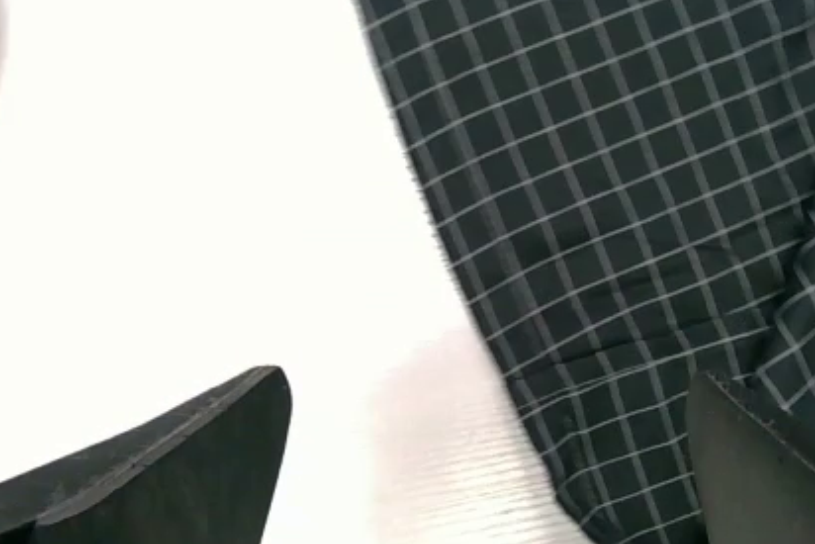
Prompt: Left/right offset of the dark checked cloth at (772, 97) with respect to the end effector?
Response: Right by 10.9cm

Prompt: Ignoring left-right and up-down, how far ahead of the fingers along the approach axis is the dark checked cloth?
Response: 18.0cm

